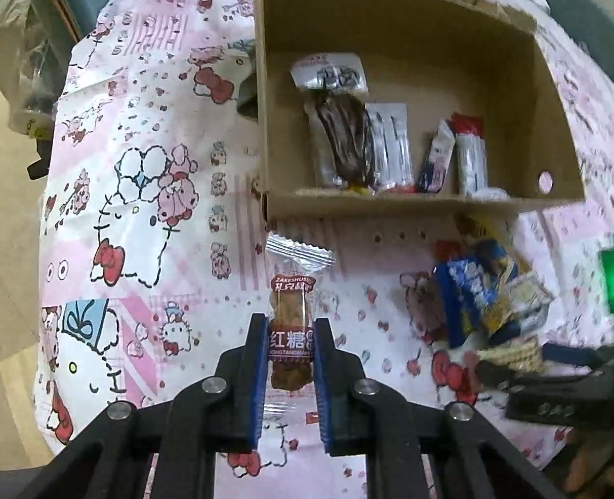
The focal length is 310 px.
Query: Can you tell me whether the spot at (183, 254) or the spot at (453, 146) is closer to the camera?
Result: the spot at (183, 254)
Query: The spot at (32, 311) closer than the spot at (371, 240)? True or false?
Result: false
Query: How far away from the viewer does the spot at (192, 194) sit? Roughly is fine.
Result: approximately 250 mm
